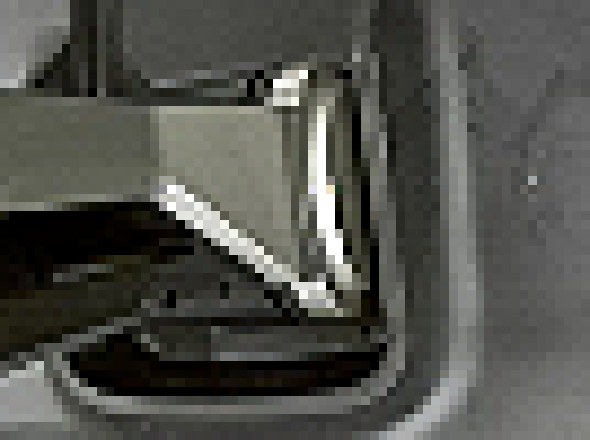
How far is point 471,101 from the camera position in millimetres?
395

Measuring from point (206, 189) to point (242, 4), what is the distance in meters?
0.208

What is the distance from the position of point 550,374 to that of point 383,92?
0.553 ft

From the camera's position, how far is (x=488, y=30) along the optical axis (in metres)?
0.393

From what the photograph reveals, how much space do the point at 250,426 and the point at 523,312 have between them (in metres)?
0.167

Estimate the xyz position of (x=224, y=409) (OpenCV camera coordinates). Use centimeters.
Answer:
(-3.8, 10.4, 41.9)

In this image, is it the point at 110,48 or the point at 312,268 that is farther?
the point at 110,48

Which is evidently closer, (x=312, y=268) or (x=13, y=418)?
(x=312, y=268)

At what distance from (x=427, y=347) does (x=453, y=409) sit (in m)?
0.035

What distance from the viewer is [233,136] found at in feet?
1.038

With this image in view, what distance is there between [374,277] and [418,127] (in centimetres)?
8.2

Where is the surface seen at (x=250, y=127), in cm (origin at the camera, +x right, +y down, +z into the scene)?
(-1.8, -3.9, 32.7)

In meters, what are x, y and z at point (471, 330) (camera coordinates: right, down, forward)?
(0.091, 0.057, 0.394)

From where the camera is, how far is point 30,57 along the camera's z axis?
500 mm

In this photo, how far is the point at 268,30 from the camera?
46.5cm

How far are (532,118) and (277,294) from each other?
154 millimetres

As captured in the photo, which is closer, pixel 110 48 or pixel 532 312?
pixel 532 312

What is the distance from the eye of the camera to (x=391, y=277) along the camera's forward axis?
1.283 feet

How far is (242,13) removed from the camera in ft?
1.552

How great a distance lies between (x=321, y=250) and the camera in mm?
353

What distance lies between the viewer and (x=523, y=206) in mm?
385
